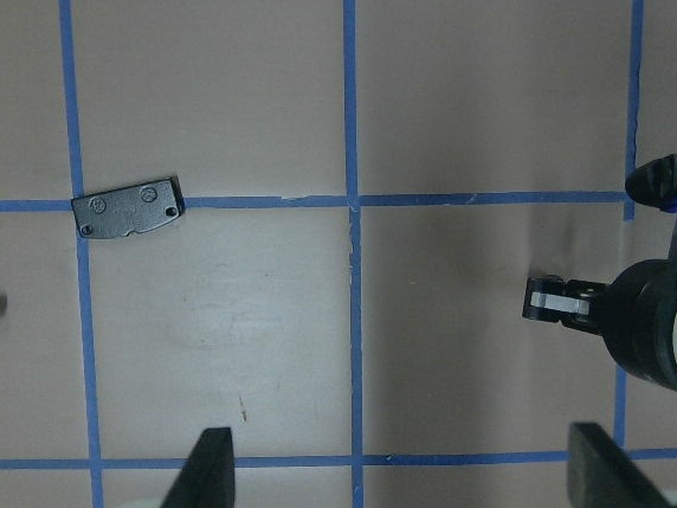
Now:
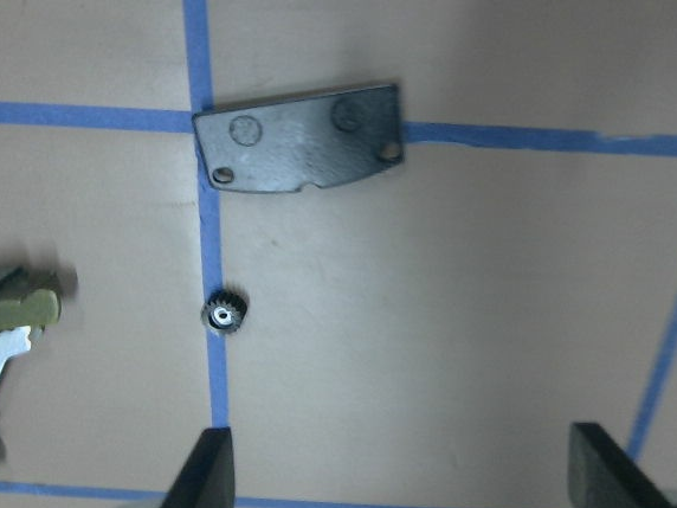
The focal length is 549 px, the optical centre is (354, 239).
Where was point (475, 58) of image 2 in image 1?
[211, 164]
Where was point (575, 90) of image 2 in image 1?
[263, 176]
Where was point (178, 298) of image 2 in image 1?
[65, 308]
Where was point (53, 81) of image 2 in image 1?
[3, 188]
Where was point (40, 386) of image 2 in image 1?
out of view
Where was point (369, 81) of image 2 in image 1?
[161, 178]
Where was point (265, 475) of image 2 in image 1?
[122, 437]
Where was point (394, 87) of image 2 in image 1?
[171, 179]
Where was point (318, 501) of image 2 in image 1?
[159, 456]
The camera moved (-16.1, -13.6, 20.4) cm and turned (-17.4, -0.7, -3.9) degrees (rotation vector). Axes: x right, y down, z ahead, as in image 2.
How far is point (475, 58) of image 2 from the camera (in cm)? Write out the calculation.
Match in image 1: (211, 164)
Lens distortion: small
With the camera's turn undone = (211, 164) rotated by (17.4, 0.7, 3.9) degrees = (217, -29)
Disparity in x = 217 - 475 = -258 px
Pixels from centre = 217 - 354 = -137 px
Depth = (focal length * move right - pixels from centre * move ahead) / disparity = (549 * (-16.1) - (-137) * 20.4) / (-258) = (-8838.9 - (-2794.8)) / (-258) = -6044.1 / (-258) = 23.4 cm
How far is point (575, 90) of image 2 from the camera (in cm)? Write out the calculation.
Match in image 1: (263, 176)
Lens distortion: small
With the camera's turn undone = (263, 176) rotated by (17.4, 0.7, 3.9) degrees = (273, -11)
Disparity in x = 273 - 575 = -302 px
Pixels from centre = 273 - 354 = -81 px
Depth = (focal length * move right - pixels from centre * move ahead) / disparity = (549 * (-16.1) - (-81) * 20.4) / (-302) = (-8838.9 - (-1652.4)) / (-302) = -7186.5 / (-302) = 23.8 cm
